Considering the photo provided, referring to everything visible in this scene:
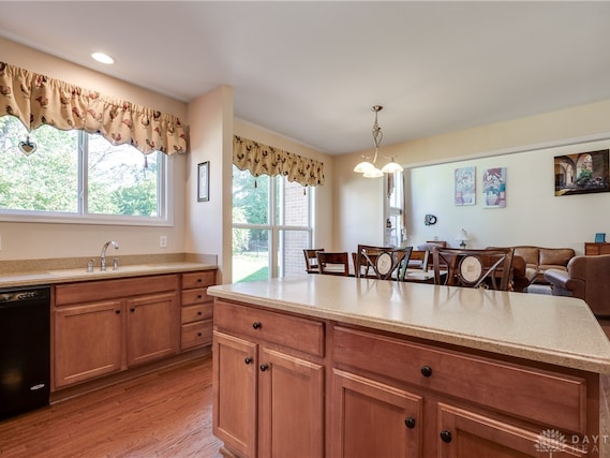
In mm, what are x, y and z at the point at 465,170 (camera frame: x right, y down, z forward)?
(3709, -1355, 7052)

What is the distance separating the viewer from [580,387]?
734 millimetres

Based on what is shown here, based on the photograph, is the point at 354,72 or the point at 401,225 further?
the point at 401,225

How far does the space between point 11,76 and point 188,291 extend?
209 centimetres

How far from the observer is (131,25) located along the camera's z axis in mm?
2167

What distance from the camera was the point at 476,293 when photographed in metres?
1.50

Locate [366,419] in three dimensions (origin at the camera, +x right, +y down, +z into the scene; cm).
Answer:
(22, 68, 109)

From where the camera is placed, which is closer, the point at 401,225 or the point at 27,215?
the point at 27,215

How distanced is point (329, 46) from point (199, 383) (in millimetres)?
2839

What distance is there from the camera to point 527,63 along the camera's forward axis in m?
2.57

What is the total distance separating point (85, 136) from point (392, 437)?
322 cm

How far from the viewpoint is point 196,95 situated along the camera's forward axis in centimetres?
330

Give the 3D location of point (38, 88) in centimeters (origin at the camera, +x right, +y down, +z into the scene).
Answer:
(-207, -109, 244)

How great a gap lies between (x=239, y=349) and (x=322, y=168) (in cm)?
416

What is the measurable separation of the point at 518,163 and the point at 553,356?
7.18 metres

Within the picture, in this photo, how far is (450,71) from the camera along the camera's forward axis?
106 inches

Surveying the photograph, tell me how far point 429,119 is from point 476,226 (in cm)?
414

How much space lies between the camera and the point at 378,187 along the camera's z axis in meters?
5.02

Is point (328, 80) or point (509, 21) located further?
point (328, 80)

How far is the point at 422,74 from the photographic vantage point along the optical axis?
2765 millimetres

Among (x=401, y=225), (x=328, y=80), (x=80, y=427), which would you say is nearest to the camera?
(x=80, y=427)

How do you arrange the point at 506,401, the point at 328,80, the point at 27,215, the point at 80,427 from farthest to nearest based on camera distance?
1. the point at 328,80
2. the point at 27,215
3. the point at 80,427
4. the point at 506,401

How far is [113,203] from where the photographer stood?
2955 mm
